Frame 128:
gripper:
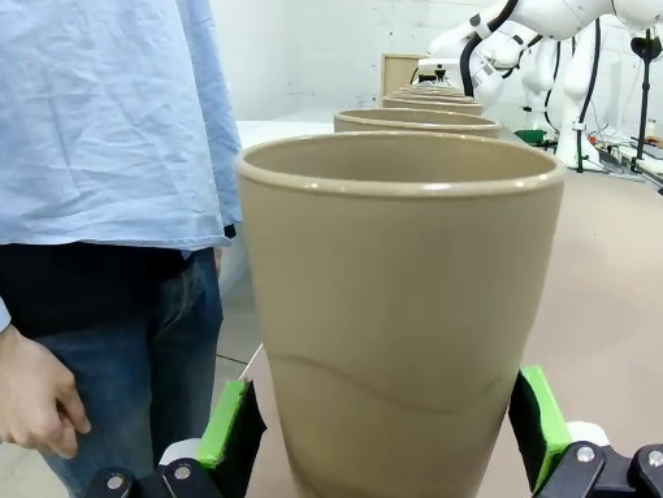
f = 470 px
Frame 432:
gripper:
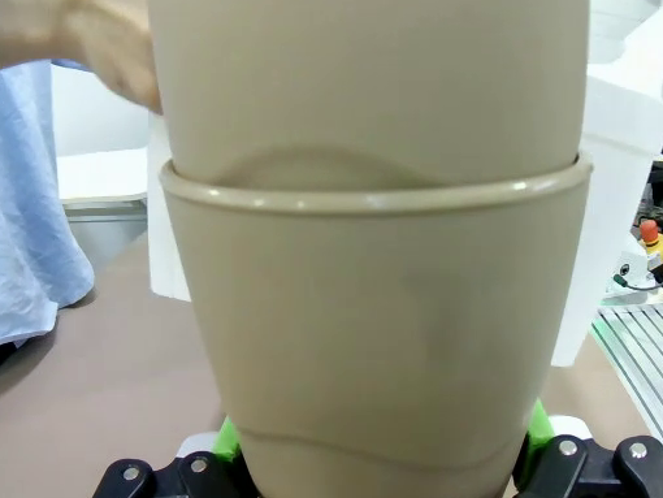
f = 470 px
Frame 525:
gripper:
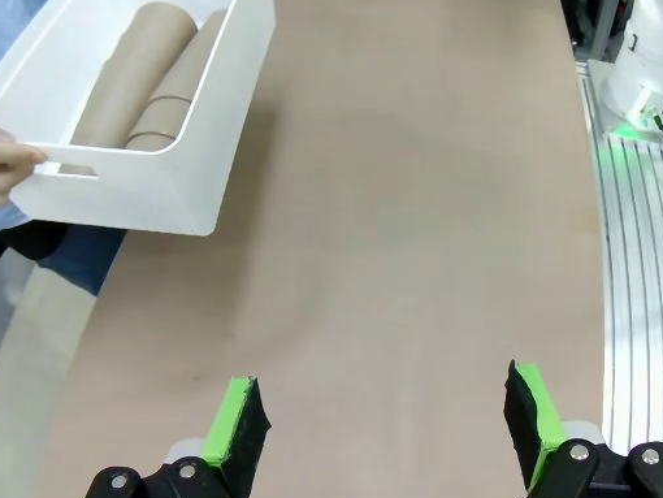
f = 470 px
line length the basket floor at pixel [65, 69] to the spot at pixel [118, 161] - 9.4 inches
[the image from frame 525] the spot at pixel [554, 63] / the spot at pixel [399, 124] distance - 12.6 inches
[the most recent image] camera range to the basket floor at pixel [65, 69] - 17.5 inches
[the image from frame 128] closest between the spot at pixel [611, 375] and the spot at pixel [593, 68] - the spot at pixel [611, 375]
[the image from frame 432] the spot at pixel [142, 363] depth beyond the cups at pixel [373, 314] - 14.0 inches
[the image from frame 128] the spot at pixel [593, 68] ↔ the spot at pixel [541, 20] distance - 44.4 inches
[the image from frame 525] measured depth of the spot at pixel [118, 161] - 12.3 inches
